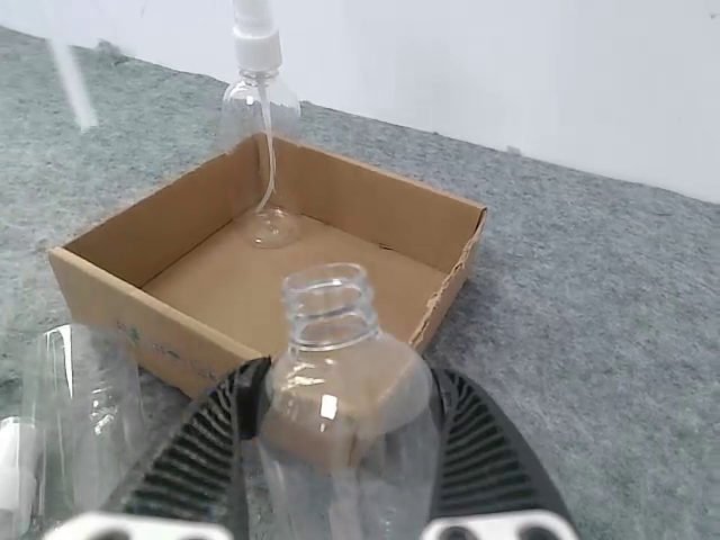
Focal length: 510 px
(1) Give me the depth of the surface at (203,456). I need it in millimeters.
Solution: 87 millimeters.
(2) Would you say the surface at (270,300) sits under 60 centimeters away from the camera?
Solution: Yes.
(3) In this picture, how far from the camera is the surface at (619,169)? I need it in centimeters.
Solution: 43.4 centimeters.
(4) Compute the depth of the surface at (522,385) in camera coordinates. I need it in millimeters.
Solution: 260 millimeters.
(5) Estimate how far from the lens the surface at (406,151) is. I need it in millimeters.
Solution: 436 millimeters.
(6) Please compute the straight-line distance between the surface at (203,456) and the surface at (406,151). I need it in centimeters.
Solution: 37.8 centimeters.
